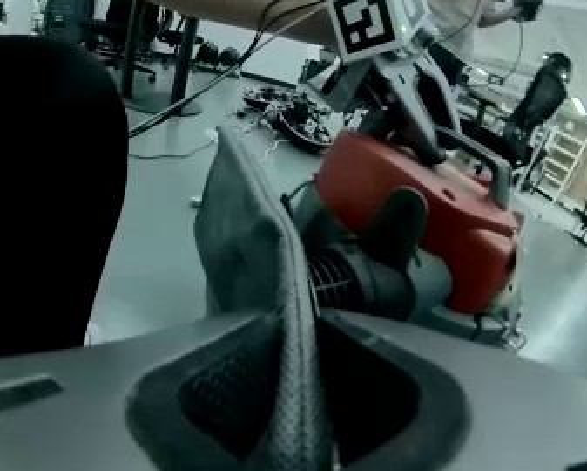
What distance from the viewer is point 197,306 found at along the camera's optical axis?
563mm

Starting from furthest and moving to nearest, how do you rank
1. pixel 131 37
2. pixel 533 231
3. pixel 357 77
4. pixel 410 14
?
pixel 533 231 → pixel 131 37 → pixel 357 77 → pixel 410 14

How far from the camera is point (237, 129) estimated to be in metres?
1.519

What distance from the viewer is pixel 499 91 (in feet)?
8.496

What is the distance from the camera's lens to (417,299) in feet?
0.535

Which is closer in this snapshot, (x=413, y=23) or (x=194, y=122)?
(x=413, y=23)

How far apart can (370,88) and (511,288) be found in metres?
0.236

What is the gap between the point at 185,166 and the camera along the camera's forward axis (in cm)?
97.6

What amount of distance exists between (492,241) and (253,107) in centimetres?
219.0

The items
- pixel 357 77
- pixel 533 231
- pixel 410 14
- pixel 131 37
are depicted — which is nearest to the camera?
pixel 410 14

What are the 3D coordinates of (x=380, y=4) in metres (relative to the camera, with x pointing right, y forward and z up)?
(0.072, 0.154, 0.184)

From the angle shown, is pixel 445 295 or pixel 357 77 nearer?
pixel 445 295

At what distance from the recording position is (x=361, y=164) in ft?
0.666

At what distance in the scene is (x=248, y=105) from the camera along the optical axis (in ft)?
6.709

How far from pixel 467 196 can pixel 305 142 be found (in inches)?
55.74

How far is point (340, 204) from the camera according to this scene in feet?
0.719

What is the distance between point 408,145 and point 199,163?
961 mm

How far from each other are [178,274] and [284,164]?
849 millimetres

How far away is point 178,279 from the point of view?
59.6 centimetres

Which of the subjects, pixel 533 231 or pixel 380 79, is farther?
pixel 533 231

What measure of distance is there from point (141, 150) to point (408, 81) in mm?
1080

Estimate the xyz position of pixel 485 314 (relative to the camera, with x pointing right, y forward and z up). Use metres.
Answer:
(0.158, 0.192, -0.073)

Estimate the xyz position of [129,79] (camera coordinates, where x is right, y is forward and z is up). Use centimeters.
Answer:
(-108.5, 134.2, 95.6)
